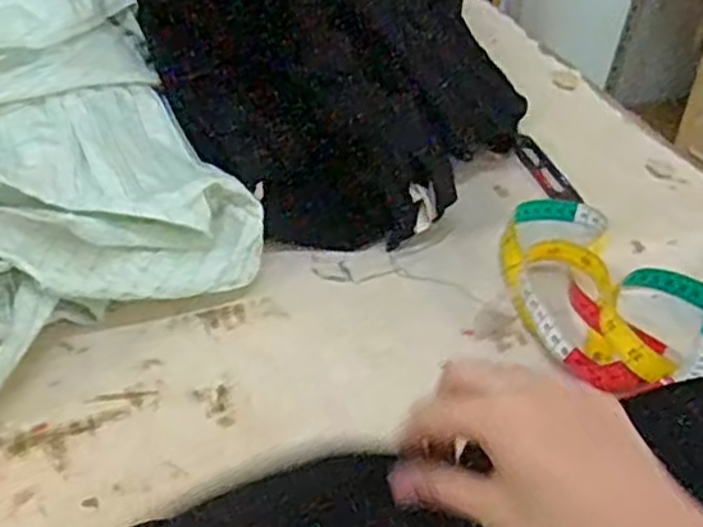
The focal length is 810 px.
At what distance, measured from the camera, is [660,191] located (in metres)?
0.682

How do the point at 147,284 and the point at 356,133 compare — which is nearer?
the point at 147,284

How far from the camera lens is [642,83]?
5.928ft

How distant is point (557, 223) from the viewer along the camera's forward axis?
628 mm

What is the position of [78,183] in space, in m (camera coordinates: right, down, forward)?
(-0.156, -0.046, 0.472)

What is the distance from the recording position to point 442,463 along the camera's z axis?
13.42 inches

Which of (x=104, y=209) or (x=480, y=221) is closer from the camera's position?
(x=104, y=209)

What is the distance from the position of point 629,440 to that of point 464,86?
1.398 feet

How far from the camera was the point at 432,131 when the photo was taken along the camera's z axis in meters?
0.600

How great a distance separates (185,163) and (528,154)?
0.319 metres

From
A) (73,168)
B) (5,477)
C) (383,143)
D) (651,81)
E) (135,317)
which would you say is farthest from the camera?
(651,81)

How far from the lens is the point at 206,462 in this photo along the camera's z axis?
448 mm

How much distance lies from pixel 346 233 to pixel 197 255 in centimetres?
12.3

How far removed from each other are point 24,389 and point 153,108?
19.3cm

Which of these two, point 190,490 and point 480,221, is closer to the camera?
point 190,490

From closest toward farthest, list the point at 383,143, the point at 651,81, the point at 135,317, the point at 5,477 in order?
the point at 5,477 → the point at 135,317 → the point at 383,143 → the point at 651,81

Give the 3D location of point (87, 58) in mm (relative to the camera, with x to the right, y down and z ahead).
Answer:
(-165, -129, 515)

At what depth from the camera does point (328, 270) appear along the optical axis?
574mm

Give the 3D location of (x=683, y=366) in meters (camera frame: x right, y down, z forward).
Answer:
(0.205, 0.064, 0.496)

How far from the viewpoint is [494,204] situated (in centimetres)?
65.8

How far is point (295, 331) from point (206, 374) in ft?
0.218

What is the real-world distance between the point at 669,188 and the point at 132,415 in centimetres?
47.4

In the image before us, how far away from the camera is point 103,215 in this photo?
1.548 ft
